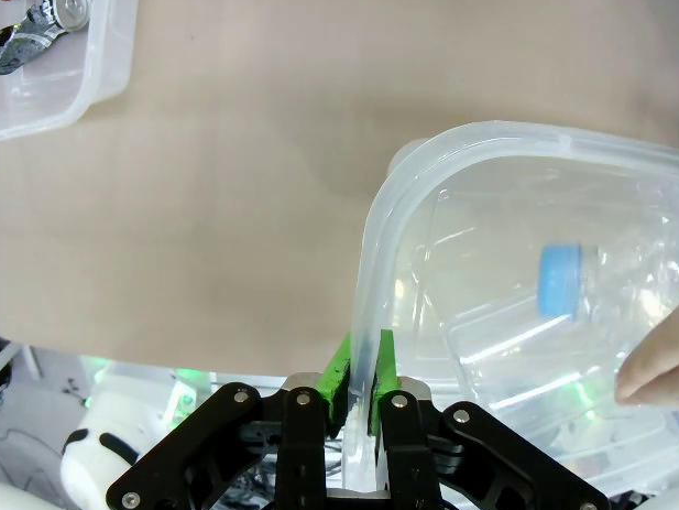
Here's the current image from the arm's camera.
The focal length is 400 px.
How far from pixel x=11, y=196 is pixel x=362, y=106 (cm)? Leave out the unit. 38.4
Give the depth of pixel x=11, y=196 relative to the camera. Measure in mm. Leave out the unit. 329
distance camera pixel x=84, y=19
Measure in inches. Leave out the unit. 10.3
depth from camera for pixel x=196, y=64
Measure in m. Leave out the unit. 0.298
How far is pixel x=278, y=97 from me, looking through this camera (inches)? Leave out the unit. 12.3
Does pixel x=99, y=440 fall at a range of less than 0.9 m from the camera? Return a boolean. true
